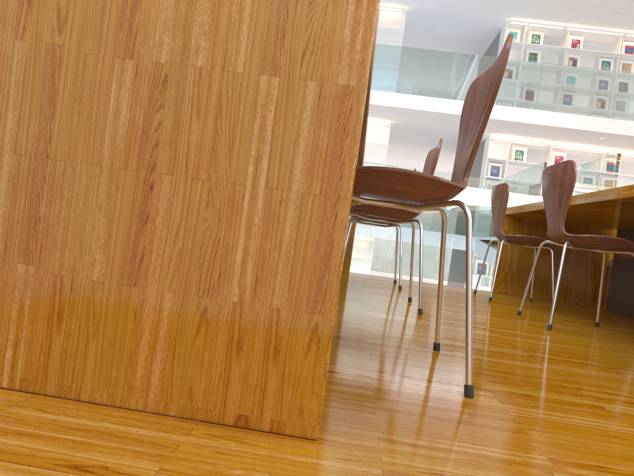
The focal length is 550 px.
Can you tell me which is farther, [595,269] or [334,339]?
[595,269]

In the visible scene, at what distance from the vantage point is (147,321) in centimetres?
72

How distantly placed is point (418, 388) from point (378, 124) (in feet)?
29.3

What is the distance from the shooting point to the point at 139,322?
2.35ft

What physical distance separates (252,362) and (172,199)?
23 cm

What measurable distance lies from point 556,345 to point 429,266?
2.16 metres

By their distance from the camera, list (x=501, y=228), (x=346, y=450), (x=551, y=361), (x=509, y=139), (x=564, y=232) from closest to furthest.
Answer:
(x=346, y=450)
(x=551, y=361)
(x=564, y=232)
(x=501, y=228)
(x=509, y=139)

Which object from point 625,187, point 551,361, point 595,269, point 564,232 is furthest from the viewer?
point 595,269

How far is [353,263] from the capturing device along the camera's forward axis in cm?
396

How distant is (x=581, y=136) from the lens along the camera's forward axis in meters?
8.77

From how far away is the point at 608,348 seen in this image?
1903 millimetres

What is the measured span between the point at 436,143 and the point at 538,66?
2.89m

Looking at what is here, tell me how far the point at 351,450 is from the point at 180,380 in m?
0.24

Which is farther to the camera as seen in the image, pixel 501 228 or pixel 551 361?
pixel 501 228

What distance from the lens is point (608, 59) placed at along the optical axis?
956cm

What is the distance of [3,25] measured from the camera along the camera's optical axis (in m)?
0.73

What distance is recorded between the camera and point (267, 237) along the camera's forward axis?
70 cm

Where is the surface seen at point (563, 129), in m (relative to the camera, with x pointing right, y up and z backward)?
(3.83, 1.68, -8.52)

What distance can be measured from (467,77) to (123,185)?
864 centimetres

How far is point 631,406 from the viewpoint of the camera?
3.67 ft

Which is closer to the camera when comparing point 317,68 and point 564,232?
point 317,68

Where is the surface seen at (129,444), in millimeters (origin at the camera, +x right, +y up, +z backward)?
(-210, -231, -615)

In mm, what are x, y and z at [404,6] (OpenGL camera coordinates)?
(1531, 4041, -9595)
